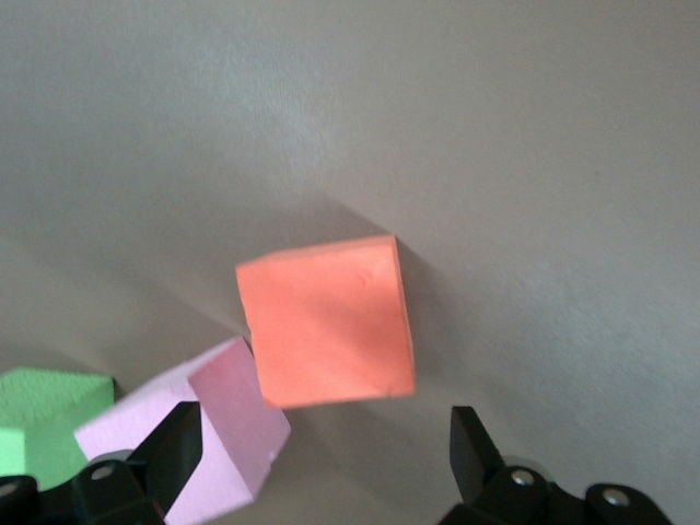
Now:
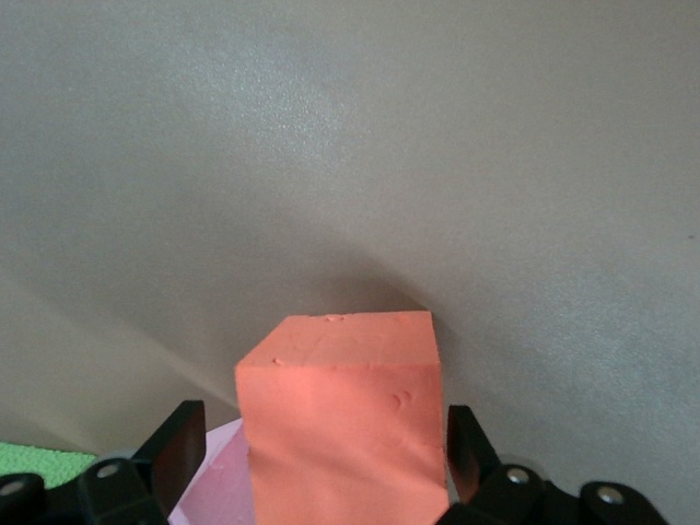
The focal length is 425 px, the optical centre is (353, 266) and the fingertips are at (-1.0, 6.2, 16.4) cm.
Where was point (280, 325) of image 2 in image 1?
[268, 253]
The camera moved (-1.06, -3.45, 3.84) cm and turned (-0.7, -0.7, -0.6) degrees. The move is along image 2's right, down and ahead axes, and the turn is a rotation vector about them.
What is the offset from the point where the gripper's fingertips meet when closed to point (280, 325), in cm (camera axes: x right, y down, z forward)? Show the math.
In image 1: (268, 253)
Lens distortion: small
Corrected for the turn = (268, 253) rotated by (0.7, 0.7, 0.6) degrees = (274, 247)
Disparity in y = 247 - 325 = -78 px
Pixels from centre = 247 - 266 = -19 px
Depth = (focal length * move down - pixels from centre * move ahead) / disparity = (425 * (-3.45) - (-19) * 3.84) / (-78) = (-1466.25 - (-72.96)) / (-78) = -1393.29 / (-78) = 17.9 cm
Right of the camera = (x - centre x) * depth / focal length = (280 - 353) * 17.9 / 425 = -3.1 cm
Down from the camera = (y - centre y) * depth / focal length = (325 - 266) * 17.9 / 425 = 2.5 cm
From the fingertips = (right, down, depth) - fingertips = (-3.1, 2.5, 17.9) - (-1.0, 6.2, 16.4) = (-2.1, -3.7, 1.5) cm
If I closed now, would that point be between the fingertips? no
